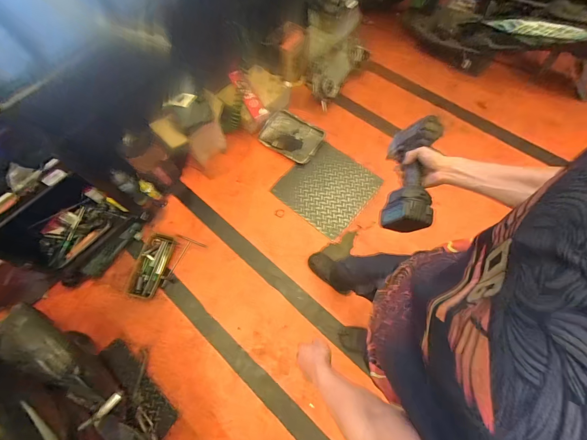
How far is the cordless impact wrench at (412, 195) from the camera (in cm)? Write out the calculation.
Edge pixels: (419, 119), (405, 232)
Physical size across the view ≈ 27.9 cm
Size in pixels = √((419 − 405)² + (232 − 119)²) = 114 px
Focal length ≈ 280 px
Depth = focal length × physical size ÷ size in pixels = 280 × 27.9 ÷ 114 = 68.5 cm
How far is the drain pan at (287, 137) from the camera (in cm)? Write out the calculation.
Edge pixels: (265, 121), (317, 150)
Physical size across the view ≈ 39.1 cm
Size in pixels = √((317 − 265)² + (150 − 121)²) = 60 px
Depth = focal length × physical size ÷ size in pixels = 280 × 39.1 ÷ 60 = 182.5 cm
